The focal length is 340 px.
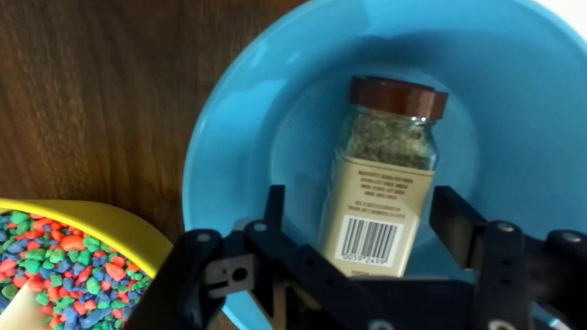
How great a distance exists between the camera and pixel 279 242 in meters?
0.109

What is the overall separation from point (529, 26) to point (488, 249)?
0.077 metres

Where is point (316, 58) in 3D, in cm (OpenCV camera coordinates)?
(0.9, -4.8, 15.1)

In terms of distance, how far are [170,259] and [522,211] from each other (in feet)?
0.544

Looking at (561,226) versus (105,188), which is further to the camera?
(105,188)

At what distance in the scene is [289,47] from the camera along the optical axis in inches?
5.05

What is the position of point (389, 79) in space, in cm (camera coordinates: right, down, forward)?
(4.4, -4.1, 15.9)

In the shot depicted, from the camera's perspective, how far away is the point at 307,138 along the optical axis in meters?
0.191

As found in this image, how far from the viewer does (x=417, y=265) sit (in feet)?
0.662

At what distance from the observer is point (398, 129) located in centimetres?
14.7

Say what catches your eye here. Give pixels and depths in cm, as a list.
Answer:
- spice bottle [384, 178]: 15.0 cm
- blue bowl [229, 151]: 14.9 cm

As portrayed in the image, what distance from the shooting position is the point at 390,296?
89 millimetres

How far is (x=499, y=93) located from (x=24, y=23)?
9.52 inches

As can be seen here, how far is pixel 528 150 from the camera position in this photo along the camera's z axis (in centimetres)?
15.9

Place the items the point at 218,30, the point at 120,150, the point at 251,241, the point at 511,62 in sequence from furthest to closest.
the point at 120,150, the point at 218,30, the point at 511,62, the point at 251,241

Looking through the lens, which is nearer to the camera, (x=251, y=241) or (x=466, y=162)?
(x=251, y=241)

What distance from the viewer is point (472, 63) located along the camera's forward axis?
0.489 ft

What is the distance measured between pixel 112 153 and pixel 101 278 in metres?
0.071
